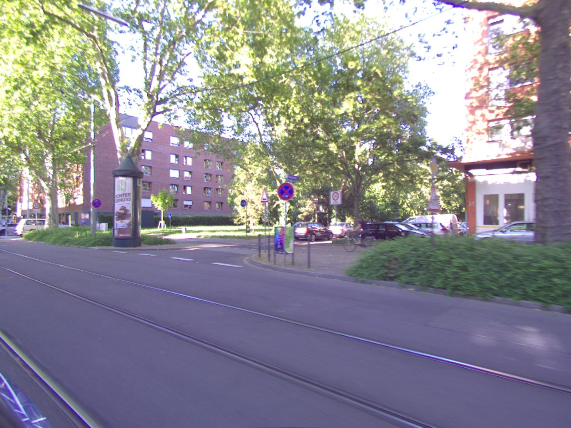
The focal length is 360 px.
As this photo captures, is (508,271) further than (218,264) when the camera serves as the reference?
No

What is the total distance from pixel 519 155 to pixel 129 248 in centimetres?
2137

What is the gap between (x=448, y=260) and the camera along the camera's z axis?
26.1ft

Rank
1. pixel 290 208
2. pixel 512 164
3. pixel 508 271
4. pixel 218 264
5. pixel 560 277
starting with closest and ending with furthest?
1. pixel 560 277
2. pixel 508 271
3. pixel 218 264
4. pixel 512 164
5. pixel 290 208

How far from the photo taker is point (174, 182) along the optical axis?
73.1m

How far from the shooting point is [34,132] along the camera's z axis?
32.8 m

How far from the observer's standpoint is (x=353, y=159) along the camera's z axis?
75.5 ft

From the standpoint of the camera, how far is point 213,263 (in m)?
13.6

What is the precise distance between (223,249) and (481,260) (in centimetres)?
1509

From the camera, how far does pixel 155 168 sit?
69.9 m

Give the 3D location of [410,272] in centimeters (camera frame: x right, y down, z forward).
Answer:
(296, 134, 833)

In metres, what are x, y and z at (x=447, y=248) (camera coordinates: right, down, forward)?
(3.91, 0.81, 8.53)

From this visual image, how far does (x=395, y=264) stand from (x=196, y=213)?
71224mm

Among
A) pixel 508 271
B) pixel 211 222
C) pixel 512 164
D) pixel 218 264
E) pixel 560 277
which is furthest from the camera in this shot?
pixel 211 222

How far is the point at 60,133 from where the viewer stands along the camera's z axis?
132 feet

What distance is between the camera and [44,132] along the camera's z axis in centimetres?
3764

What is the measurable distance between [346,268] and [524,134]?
15084 millimetres

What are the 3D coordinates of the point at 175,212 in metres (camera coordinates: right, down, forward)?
(-22.53, -0.42, 73.06)

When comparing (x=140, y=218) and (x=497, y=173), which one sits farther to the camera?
(x=140, y=218)

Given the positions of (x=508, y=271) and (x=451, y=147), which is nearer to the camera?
(x=508, y=271)

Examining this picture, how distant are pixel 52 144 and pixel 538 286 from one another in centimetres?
3797

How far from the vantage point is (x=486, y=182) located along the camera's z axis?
64.3 ft

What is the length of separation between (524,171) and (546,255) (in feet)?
45.5
